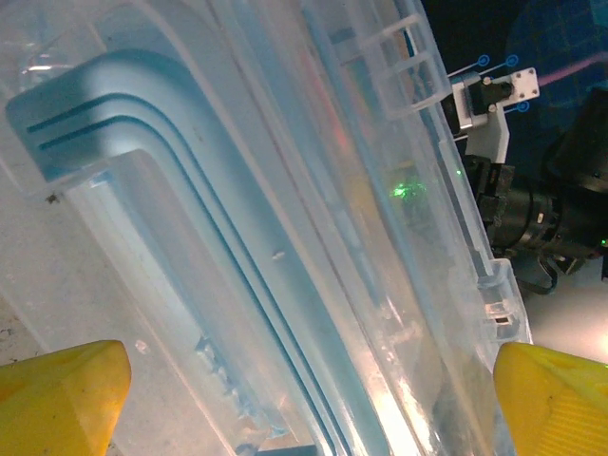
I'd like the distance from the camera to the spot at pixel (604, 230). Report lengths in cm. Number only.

27.3

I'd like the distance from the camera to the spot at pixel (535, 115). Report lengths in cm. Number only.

57.4

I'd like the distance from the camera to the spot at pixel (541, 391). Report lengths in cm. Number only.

7.5

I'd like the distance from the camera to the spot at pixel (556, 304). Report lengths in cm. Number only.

62.0

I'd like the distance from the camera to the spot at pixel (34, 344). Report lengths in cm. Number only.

20.2

